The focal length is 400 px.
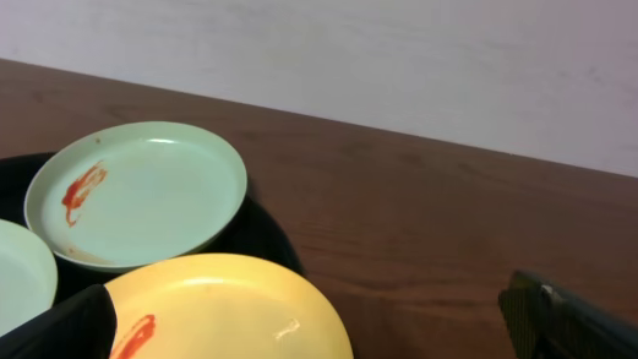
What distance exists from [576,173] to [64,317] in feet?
2.223

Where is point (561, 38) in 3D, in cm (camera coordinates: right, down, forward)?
(31.7, -18.5, 52.9)

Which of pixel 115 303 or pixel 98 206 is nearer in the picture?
pixel 115 303

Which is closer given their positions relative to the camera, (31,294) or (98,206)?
(31,294)

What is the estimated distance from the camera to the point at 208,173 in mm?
393

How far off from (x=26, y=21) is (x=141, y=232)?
48.9 centimetres

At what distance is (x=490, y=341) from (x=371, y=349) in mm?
97

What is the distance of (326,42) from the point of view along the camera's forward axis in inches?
21.92

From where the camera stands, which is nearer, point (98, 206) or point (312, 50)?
point (98, 206)

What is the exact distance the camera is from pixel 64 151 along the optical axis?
0.358 meters

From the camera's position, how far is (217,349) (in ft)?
0.828

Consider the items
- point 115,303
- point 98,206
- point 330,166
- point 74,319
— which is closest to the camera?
point 74,319

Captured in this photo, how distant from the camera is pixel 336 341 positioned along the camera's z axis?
24.8cm

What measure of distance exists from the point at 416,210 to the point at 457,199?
0.065 meters

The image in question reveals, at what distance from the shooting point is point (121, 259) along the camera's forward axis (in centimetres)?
30.5

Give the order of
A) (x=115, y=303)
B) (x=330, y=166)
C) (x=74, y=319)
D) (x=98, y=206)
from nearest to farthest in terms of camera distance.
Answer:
(x=74, y=319) < (x=115, y=303) < (x=98, y=206) < (x=330, y=166)

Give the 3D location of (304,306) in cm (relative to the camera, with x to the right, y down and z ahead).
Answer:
(-1.0, 8.4, 26.6)

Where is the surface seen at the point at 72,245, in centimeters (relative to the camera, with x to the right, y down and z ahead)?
(-19.5, 5.3, 30.5)

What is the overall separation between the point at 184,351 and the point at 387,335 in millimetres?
145

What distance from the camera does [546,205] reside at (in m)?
0.505

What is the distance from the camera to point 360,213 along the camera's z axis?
424 millimetres

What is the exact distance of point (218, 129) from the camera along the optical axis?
1.752 feet

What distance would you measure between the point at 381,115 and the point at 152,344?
457 mm
